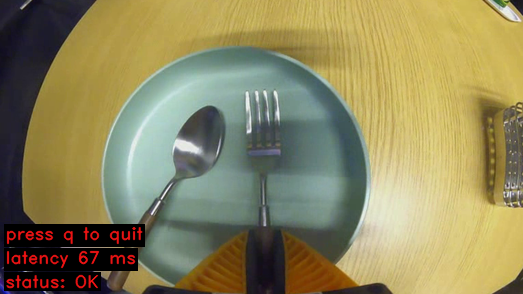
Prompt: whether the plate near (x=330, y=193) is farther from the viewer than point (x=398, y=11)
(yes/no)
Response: no

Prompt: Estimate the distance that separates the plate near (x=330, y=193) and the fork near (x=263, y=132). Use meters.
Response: Looks like 0.072 m.

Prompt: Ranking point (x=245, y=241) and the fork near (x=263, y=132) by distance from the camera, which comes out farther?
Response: The fork near (x=263, y=132), by depth.

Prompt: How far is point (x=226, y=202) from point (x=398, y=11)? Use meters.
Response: The distance is about 0.296 m.

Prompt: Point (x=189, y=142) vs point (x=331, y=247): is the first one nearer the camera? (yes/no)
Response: no

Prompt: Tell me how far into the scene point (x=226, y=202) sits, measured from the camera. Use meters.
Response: Looks like 0.169 m.

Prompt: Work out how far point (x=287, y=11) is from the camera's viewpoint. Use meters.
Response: Maybe 0.198 m.

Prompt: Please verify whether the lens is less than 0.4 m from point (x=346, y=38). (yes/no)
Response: yes

